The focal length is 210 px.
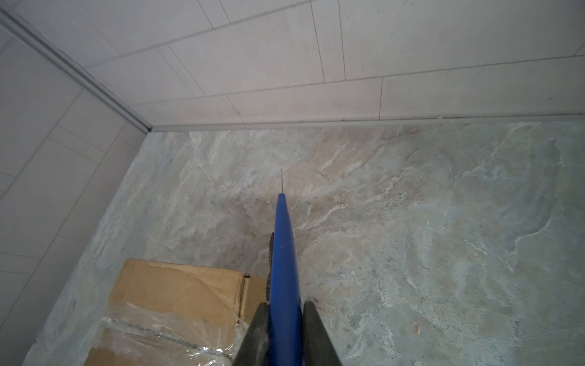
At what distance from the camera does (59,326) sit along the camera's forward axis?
1.609 ft

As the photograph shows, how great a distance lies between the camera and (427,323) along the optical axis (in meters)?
0.26

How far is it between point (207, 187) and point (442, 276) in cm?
46.0

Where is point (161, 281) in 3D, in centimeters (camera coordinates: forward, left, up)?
(22.9, 13.4, -8.6)

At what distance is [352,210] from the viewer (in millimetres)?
345

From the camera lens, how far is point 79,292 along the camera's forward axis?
1.667 feet

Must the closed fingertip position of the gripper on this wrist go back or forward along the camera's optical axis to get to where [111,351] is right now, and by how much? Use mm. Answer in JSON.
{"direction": "forward", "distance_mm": 123}

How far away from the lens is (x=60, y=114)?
1.784ft

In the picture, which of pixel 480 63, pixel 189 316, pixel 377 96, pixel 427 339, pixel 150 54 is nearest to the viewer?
pixel 189 316

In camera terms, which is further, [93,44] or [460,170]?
[93,44]

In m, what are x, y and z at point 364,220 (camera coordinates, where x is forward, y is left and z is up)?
(0.332, -0.134, -0.035)

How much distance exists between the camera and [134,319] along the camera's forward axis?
221mm

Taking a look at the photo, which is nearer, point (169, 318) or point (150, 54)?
point (169, 318)

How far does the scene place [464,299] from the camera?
0.25 m

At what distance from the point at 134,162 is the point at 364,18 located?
27.08 inches

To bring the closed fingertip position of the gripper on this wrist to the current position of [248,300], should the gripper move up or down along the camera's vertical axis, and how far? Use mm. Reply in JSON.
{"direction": "down", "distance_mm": 39}

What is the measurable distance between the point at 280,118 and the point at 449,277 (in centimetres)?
42.2

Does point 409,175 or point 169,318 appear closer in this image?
point 169,318

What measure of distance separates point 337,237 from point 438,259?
13.7 cm

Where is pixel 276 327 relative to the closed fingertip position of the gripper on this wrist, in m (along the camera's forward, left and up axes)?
(-0.020, 0.001, 0.007)

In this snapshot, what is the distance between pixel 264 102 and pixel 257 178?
0.17 metres

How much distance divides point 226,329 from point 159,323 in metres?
0.08

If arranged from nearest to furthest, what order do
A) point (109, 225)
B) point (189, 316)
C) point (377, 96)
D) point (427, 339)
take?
point (189, 316), point (427, 339), point (377, 96), point (109, 225)

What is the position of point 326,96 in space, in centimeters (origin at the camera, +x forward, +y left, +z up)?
(40.8, -8.9, 18.8)

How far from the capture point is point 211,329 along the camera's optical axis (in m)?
0.19

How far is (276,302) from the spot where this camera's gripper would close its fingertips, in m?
0.02

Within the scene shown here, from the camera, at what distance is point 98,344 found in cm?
22.5
